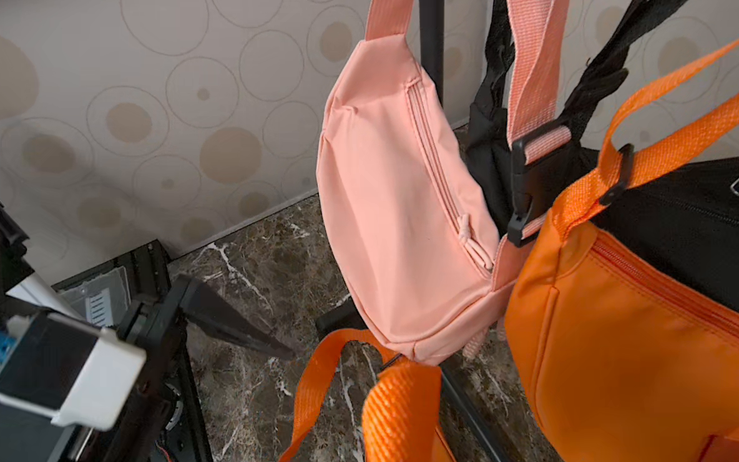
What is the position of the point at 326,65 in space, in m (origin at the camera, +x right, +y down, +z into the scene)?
(-0.070, -0.255, 0.718)

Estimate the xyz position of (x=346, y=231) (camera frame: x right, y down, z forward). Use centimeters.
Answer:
(-2.1, 0.1, 38.7)

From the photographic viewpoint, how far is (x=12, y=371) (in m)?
0.160

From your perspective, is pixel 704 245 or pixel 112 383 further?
pixel 704 245

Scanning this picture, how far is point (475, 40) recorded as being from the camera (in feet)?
2.744

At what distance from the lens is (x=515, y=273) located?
0.916ft

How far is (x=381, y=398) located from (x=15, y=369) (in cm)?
15.4

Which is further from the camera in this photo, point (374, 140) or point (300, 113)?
point (300, 113)

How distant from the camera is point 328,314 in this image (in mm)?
580

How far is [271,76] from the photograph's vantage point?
0.685 m

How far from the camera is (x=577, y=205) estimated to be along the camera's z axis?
21.1 centimetres

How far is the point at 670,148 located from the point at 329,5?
0.597m

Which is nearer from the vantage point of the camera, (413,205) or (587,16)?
(413,205)

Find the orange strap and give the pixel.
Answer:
[396, 406]

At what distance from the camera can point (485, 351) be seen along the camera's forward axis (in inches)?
22.12

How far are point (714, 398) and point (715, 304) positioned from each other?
0.174 feet

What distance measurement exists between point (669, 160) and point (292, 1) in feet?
1.934

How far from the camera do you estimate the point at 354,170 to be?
395 mm
